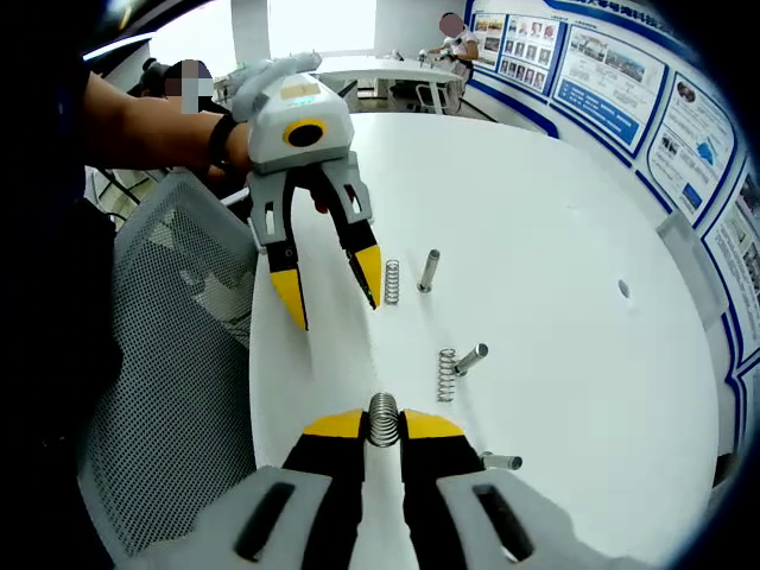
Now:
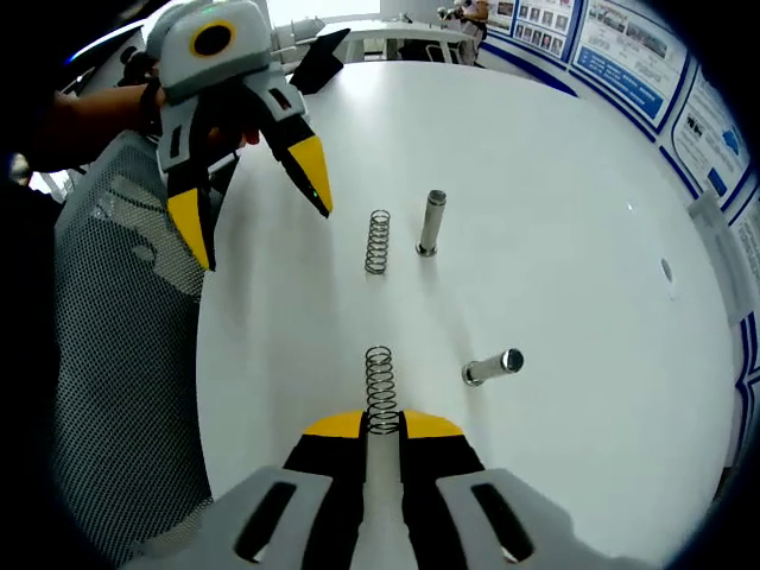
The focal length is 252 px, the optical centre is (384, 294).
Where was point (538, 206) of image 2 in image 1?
[507, 250]
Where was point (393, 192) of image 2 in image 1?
[399, 245]
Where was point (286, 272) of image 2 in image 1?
[325, 302]
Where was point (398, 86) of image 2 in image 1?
[397, 142]
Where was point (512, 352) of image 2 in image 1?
[481, 345]
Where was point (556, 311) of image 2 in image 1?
[518, 327]
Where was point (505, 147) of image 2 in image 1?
[483, 202]
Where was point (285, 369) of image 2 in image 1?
[330, 371]
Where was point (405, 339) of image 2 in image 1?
[413, 347]
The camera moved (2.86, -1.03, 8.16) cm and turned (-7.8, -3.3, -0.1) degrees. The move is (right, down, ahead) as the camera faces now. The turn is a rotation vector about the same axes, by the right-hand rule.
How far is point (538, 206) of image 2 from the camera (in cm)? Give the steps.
In image 1: (507, 250)
Lens distortion: too large to triangulate
Depth by eye ≈ 21.7 cm
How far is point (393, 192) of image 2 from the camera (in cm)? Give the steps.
In image 1: (399, 245)
Lens distortion: small
Corrected for the turn = (399, 245) rotated by (7.8, 3.3, 0.1) degrees = (415, 208)
Parallax in x = 415 − 393 = 22 px
Pixels from centre = 415 − 384 = 31 px
Depth = (focal length × move right − pixels from centre × move ahead) / parallax = (252 × 2.86 − 31 × 8.16) / 22 = (720.72 − 252.96) / 22 = 467.76 / 22 = 21.3 cm
